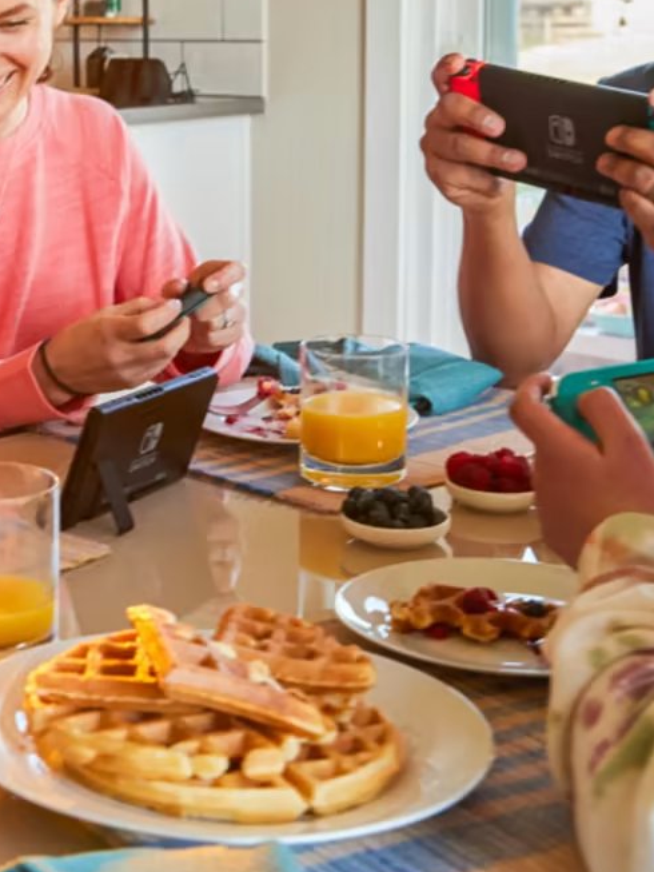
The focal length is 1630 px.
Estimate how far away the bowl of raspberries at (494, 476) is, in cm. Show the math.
Opposite edges: (445, 482), (532, 482)
True size ~ 7.8 cm
Size in pixels = 532 - 445 = 87 px
Depth = focal length * true size / size in pixels = 1630 * 7.8 / 87 = 146.1 cm
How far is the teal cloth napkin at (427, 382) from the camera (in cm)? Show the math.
Opposite edges: (257, 343), (490, 396)
True size ~ 27.3 cm
Size in pixels = sqrt((490 - 257)**2 + (396 - 343)**2) = 239 px
Depth = focal length * true size / size in pixels = 1630 * 27.3 / 239 = 186.2 cm
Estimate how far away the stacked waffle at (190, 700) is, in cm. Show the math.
Opposite edges: (26, 728), (394, 728)
True size ~ 20.4 cm
Size in pixels = 394 - 26 = 368 px
Depth = focal length * true size / size in pixels = 1630 * 20.4 / 368 = 90.4 cm
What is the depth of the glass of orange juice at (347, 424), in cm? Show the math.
Opposite edges: (346, 337), (346, 492)
True size ~ 14.5 cm
Size in pixels = 492 - 337 = 155 px
Depth = focal length * true size / size in pixels = 1630 * 14.5 / 155 = 152.5 cm
